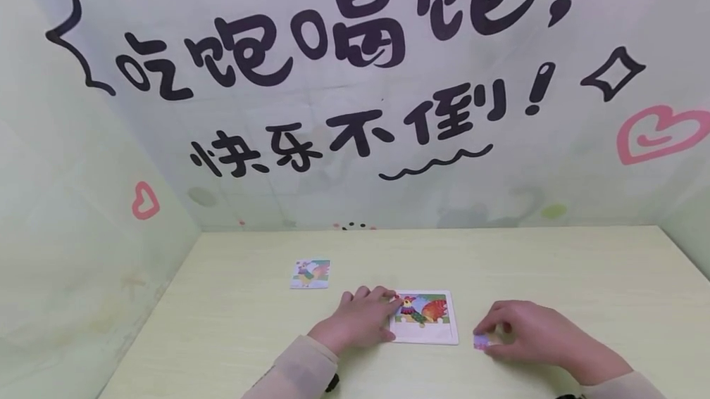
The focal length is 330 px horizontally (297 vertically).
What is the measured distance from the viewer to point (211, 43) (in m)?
0.458

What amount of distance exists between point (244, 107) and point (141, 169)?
0.259 meters

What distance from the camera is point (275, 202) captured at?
69.2 centimetres

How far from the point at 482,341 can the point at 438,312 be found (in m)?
0.078

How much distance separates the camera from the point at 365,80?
489 mm

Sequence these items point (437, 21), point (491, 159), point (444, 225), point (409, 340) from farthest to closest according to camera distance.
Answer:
point (444, 225) > point (491, 159) > point (409, 340) > point (437, 21)

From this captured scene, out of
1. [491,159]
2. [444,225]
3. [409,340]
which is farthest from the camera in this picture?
[444,225]

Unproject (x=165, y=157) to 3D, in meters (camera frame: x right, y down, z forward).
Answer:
(-0.373, -0.091, 0.627)

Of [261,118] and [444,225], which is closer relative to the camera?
[261,118]

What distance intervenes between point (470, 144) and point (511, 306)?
291 millimetres

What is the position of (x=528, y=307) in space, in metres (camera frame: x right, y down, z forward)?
(0.241, 0.167, 0.464)

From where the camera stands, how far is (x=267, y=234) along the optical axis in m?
0.762

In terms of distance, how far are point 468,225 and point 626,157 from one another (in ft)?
0.932

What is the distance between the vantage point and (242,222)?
756mm

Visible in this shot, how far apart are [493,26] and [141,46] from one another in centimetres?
48.6

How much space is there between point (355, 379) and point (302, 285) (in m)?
0.227

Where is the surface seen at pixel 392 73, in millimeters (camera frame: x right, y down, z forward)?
(52, -199, 481)

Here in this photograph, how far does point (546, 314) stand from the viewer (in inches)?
17.65

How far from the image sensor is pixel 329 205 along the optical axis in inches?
27.40

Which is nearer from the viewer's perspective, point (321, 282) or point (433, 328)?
point (433, 328)

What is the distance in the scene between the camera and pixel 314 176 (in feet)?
2.082

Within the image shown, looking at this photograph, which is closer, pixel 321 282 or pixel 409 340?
pixel 409 340

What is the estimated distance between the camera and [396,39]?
44.6cm
